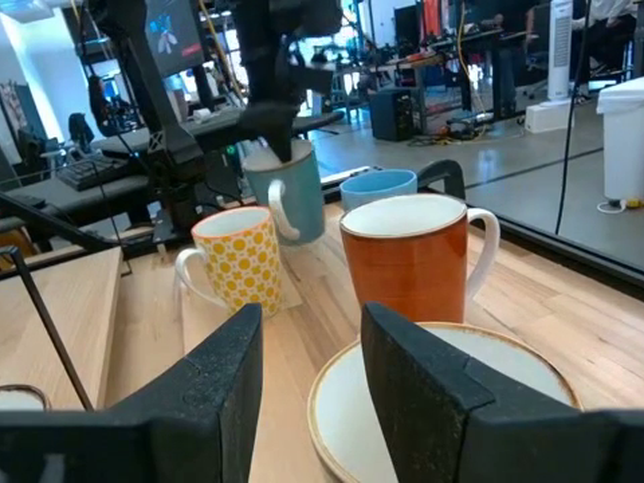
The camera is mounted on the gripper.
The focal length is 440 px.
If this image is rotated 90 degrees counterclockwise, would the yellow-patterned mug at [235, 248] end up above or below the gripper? below
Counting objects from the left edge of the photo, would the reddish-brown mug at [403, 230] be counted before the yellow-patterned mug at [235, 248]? no
